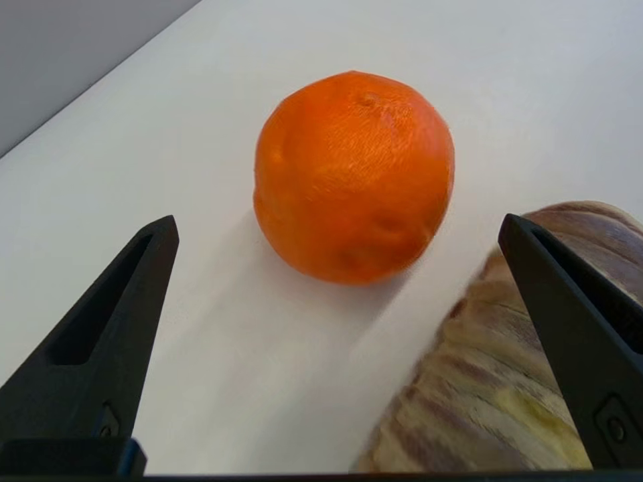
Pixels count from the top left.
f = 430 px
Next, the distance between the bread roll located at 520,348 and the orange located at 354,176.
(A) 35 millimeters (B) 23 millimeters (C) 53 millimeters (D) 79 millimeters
D
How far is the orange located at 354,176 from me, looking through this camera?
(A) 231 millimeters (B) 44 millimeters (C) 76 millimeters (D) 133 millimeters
D
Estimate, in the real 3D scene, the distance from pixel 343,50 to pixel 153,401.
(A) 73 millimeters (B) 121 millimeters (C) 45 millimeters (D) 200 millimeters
D
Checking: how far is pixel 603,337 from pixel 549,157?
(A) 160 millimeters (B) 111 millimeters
A
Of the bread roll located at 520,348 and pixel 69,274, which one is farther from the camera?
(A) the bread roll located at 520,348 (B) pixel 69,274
B
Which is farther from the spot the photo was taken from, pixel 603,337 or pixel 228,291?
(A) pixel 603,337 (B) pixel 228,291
B
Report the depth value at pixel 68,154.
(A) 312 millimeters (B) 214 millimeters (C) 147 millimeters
B
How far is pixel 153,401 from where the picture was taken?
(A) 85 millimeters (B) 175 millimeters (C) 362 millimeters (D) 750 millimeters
B
